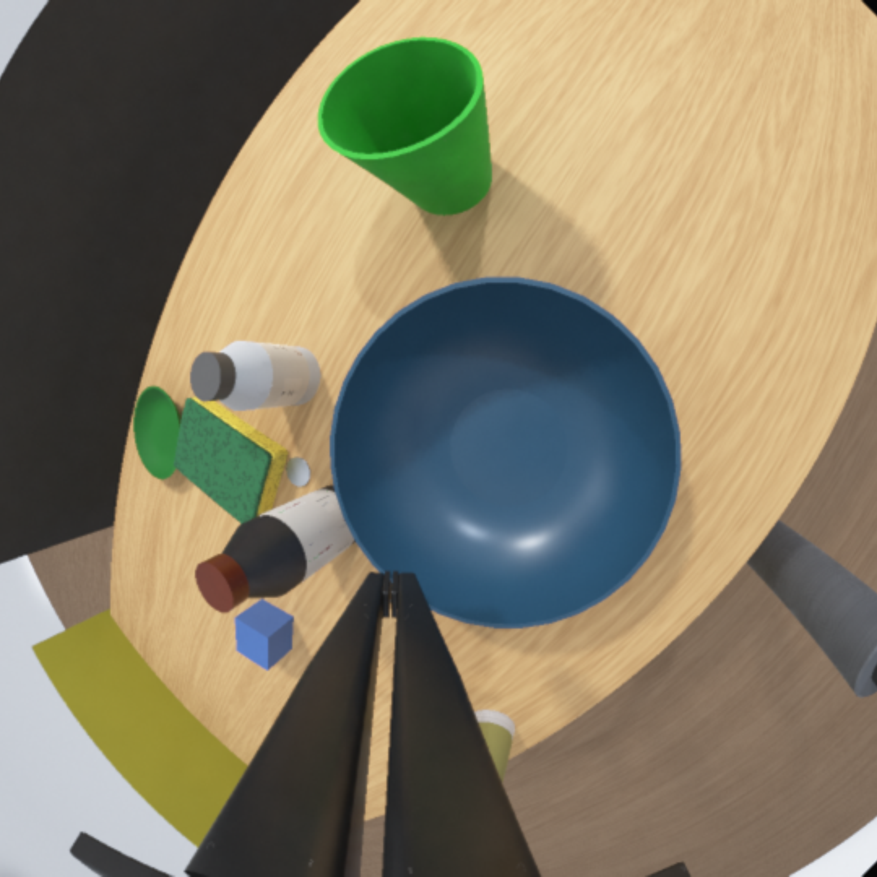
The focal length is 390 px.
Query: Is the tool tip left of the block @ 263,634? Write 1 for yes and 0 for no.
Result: 0
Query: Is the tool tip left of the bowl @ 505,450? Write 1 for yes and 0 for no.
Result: 1
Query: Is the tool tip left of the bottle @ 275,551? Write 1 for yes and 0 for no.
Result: 0
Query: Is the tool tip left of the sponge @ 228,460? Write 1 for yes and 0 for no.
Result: 0
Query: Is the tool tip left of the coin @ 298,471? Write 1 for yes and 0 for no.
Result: 0
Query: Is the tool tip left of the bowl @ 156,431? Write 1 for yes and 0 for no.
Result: 0
